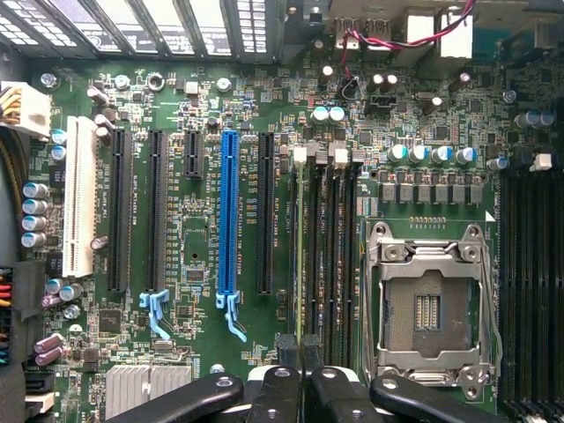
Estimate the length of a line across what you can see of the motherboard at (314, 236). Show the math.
True size ≈ 27.9 cm
Edges: (26, 242), (513, 232)
Size in pixels = √((513 − 26)² + (242 − 232)²) = 487 px
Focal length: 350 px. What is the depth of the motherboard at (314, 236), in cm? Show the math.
Distance from the camera = focal length × true size ÷ size in pixels = 350 × 27.9 ÷ 487 = 20.1 cm
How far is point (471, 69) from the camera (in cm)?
20.9
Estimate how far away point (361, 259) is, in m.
0.203
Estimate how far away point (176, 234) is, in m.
0.200
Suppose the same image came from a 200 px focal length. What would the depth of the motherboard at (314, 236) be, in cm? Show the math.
Distance from the camera = focal length × true size ÷ size in pixels = 200 × 27.9 ÷ 487 = 11.5 cm
